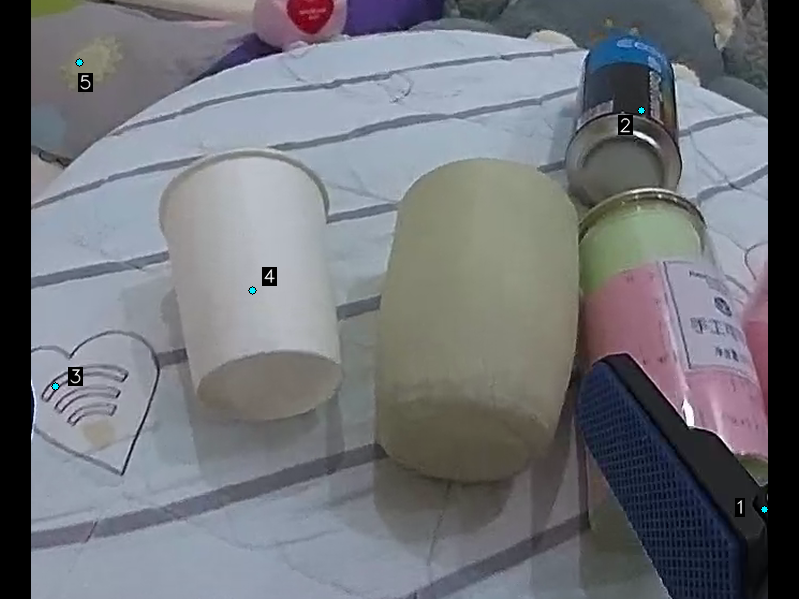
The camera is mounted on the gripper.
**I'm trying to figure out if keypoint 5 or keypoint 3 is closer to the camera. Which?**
Keypoint 3, I think.

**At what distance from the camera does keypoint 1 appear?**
7.6 cm or so.

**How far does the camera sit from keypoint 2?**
Its depth is about 32.3 cm.

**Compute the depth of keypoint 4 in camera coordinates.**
22.3 cm.

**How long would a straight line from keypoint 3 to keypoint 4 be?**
Best guess: 9.8 cm.

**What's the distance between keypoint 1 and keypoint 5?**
I'd say 117.2 cm.

